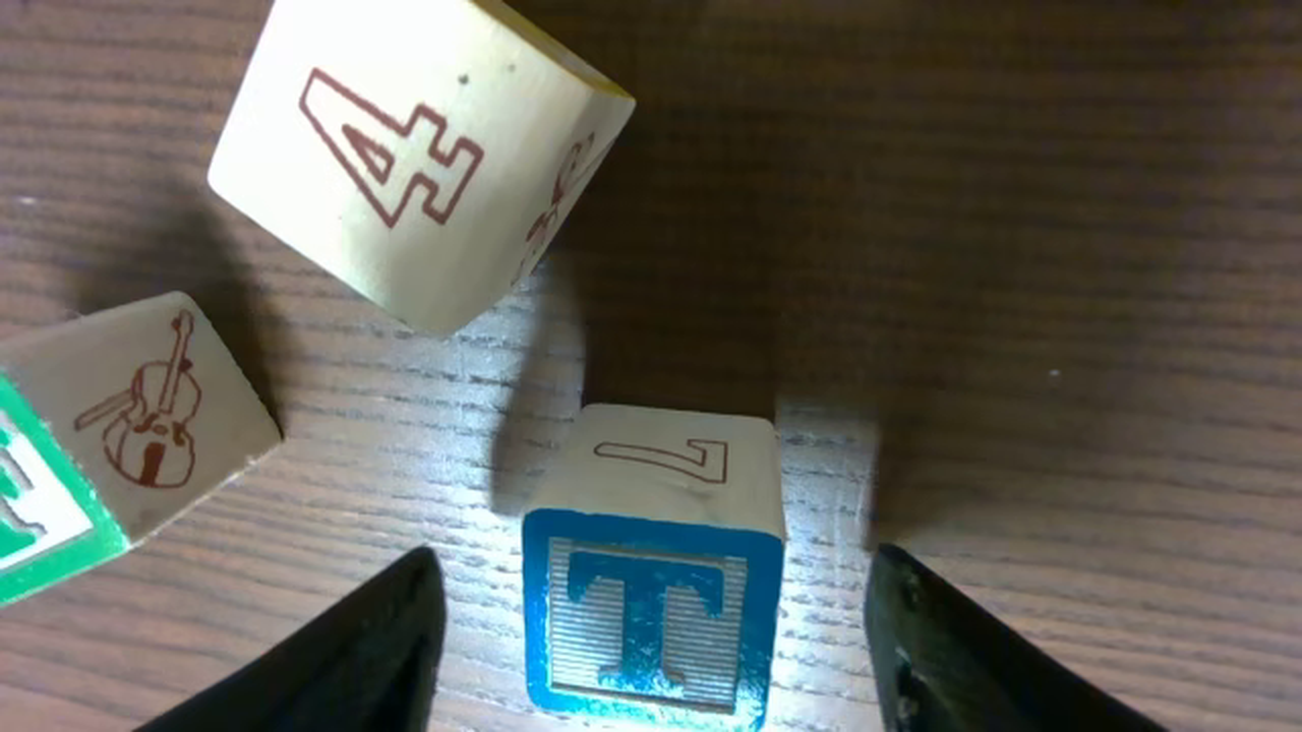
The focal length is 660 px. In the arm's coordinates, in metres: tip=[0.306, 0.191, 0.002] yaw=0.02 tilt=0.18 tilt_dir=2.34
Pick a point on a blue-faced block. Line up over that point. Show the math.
Blue-faced block: pixel (654, 519)
Spot straight below the gripper: (643, 605)
Error right in the picture ≈ 0.002 m
Error up in the picture ≈ 0.022 m
Picture right, in the arm's axes = (cos(yaw), sin(yaw)) = (cos(0.02), sin(0.02)) = (1.000, 0.020)
Picture up, in the arm's axes = (-sin(yaw), cos(yaw)) = (-0.020, 1.000)
Move = error right × picture right + error up × picture up = 0.002 × (1.000, 0.020) + 0.022 × (-0.020, 1.000) = (0.002, 0.022) m
Target = tip + move = (0.306, 0.191) + (0.002, 0.022) = (0.308, 0.213) m
Distance to move = √(0.002² + 0.022²) = 0.022 m
Lined up before the move (within 0.02 m)? 0.022 ≥ 0.02, so no
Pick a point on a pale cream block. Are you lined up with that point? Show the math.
Pale cream block: pixel (422, 125)
Spot straight below the gripper: (643, 605)
Error right in the picture ≈ -0.019 m
Error up in the picture ≈ 0.064 m
Picture right, in the arm's axes = (cos(yaw), sin(yaw)) = (cos(0.02), sin(0.02)) = (1.000, 0.020)
Picture up, in the arm's axes = (-sin(yaw), cos(yaw)) = (-0.020, 1.000)
Move = error right × picture right + error up × picture up = -0.019 × (1.000, 0.020) + 0.064 × (-0.020, 1.000) = (-0.020, 0.064) m
Target = tip + move = (0.306, 0.191) + (-0.020, 0.064) = (0.286, 0.255) m
Distance to move = √((-0.020)² + 0.064²) = 0.067 m
Lined up (within 0.02 m)? 0.067 ≥ 0.02, so no
